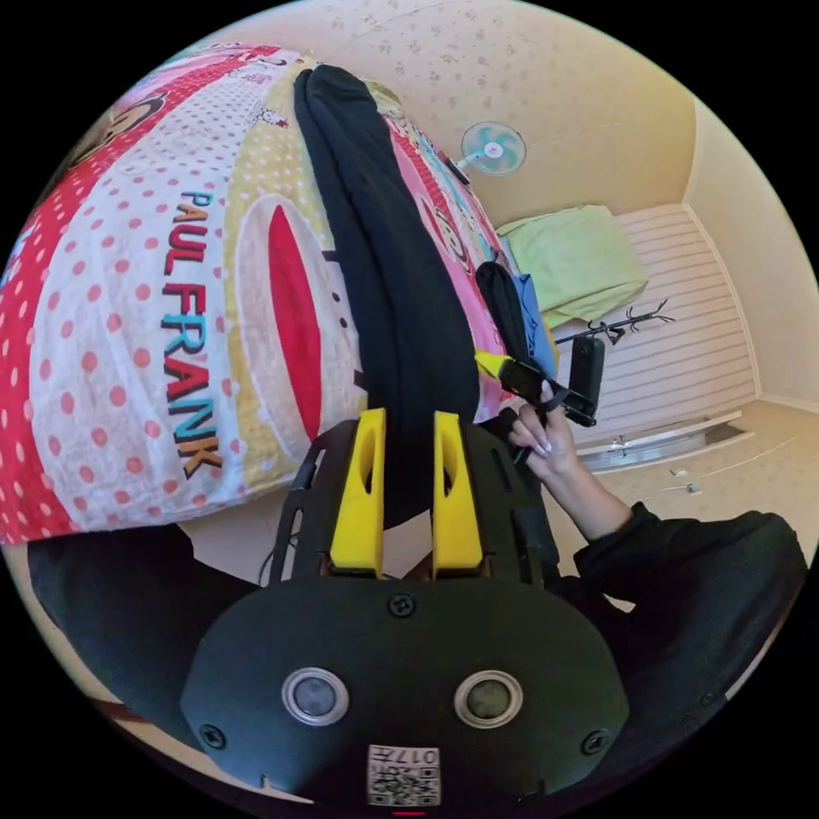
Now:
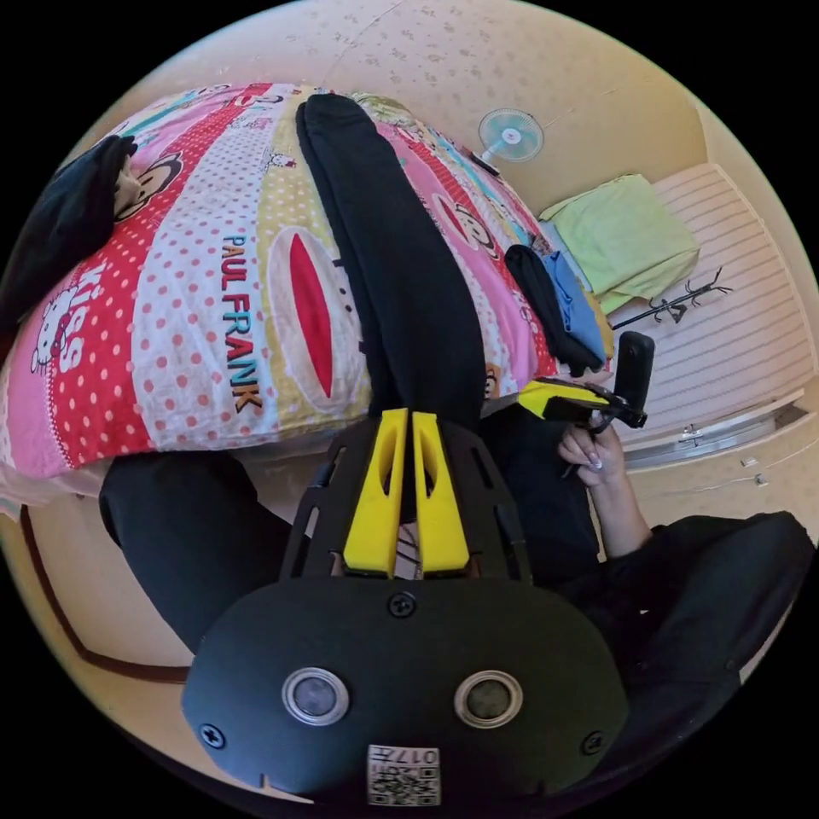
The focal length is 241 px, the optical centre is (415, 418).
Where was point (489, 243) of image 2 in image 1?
[463, 256]
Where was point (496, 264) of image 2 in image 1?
[469, 279]
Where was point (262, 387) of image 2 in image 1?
[223, 441]
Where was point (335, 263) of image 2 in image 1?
[327, 255]
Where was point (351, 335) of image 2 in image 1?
[347, 362]
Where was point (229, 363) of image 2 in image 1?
[172, 406]
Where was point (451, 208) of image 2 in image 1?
[432, 212]
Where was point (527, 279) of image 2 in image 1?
[497, 299]
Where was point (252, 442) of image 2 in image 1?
[210, 510]
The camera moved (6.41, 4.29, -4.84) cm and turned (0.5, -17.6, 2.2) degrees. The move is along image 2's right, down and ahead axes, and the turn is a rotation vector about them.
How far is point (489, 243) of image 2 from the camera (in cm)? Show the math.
Match in image 1: (463, 256)
Lens distortion: too large to triangulate
Estimated depth ≈ 50.0 cm
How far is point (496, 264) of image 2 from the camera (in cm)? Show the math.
Match in image 1: (469, 279)
Lens distortion: too large to triangulate
Estimated depth ≈ 47.6 cm
